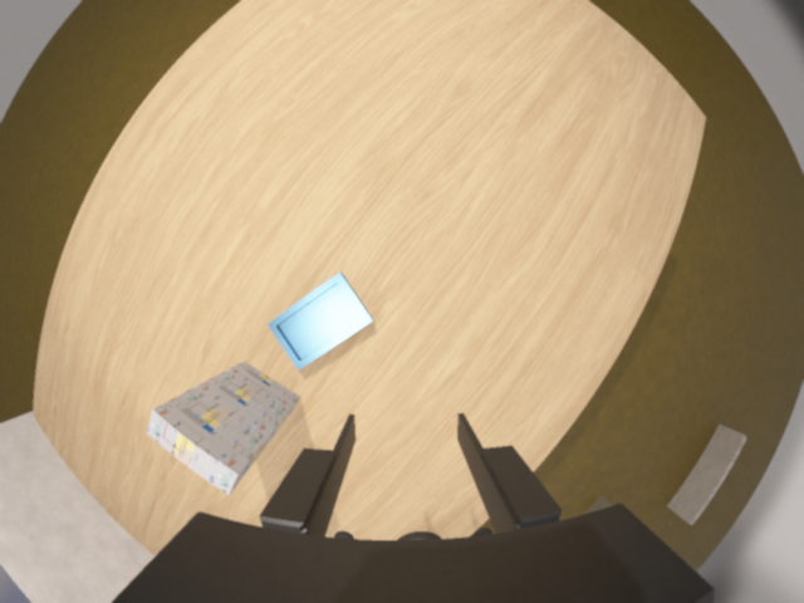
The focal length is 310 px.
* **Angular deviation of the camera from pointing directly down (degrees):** 3°
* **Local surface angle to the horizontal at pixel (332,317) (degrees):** 0°
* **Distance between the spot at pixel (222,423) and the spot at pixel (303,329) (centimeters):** 16.9 cm
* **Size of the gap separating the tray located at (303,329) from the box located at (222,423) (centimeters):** 3.9 cm
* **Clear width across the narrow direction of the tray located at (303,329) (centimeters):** 5.4 cm
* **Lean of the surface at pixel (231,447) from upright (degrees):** 0°
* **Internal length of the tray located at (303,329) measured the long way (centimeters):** 10.0 cm
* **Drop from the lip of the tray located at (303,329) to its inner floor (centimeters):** 1.1 cm
